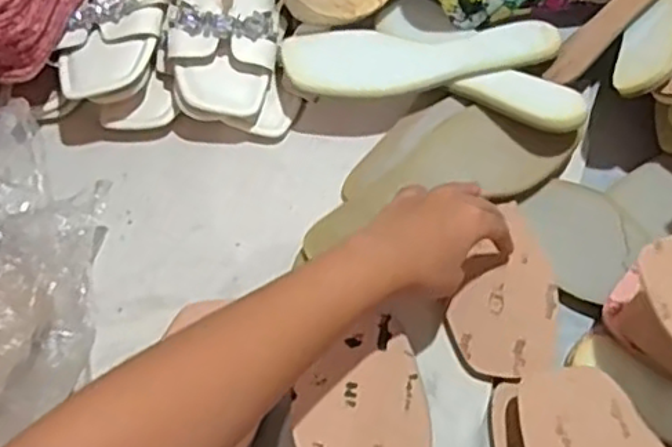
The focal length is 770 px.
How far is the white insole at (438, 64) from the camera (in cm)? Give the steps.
Edges: (281, 66), (555, 54)
Real size ≈ 23.5 cm
Size in the image = √((555 - 281)² + (66 - 54)²) = 274 px
Depth = focal length × real size / size in the image = 770 × 23.5 / 274 = 66.0 cm
